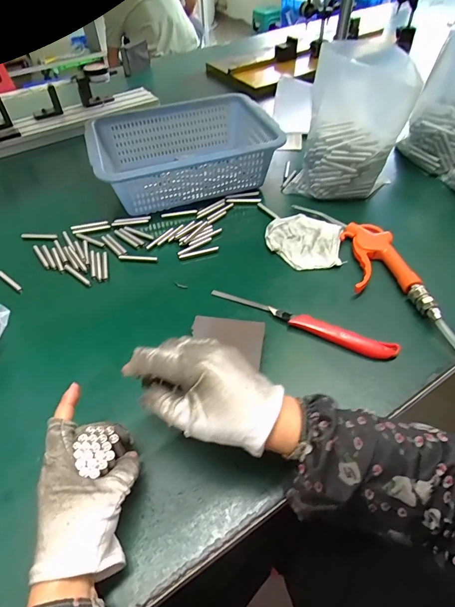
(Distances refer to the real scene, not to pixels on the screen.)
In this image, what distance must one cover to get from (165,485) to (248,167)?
1.602ft

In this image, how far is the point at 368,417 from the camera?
12.11 inches

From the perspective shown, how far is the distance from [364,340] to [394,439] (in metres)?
0.142

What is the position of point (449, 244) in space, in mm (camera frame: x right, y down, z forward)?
(402, -107, 669)

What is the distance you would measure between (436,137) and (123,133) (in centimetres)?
55.0

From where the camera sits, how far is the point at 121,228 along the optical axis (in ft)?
1.943

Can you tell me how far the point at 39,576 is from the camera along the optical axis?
24.9cm

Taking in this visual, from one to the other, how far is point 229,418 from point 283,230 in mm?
334

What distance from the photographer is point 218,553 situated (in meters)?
0.299

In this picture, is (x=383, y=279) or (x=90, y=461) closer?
(x=90, y=461)

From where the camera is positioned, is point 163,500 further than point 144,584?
Yes

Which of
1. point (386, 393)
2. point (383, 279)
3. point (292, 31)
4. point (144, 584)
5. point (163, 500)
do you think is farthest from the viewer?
point (292, 31)

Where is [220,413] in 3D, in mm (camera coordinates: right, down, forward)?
(-5, 82, 278)

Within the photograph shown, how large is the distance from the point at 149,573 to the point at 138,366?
0.529ft

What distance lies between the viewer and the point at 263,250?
548 mm

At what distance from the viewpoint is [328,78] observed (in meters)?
0.532

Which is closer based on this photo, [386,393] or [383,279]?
[386,393]

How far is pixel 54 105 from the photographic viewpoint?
0.857 meters

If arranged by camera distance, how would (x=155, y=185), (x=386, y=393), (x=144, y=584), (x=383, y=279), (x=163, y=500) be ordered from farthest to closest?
(x=155, y=185), (x=383, y=279), (x=386, y=393), (x=163, y=500), (x=144, y=584)

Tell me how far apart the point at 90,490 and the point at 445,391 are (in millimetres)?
983

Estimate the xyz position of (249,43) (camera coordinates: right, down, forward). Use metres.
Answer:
(0.078, -0.929, 1.324)

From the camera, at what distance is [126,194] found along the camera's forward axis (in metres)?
0.572

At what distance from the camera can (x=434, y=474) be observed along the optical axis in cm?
27.8
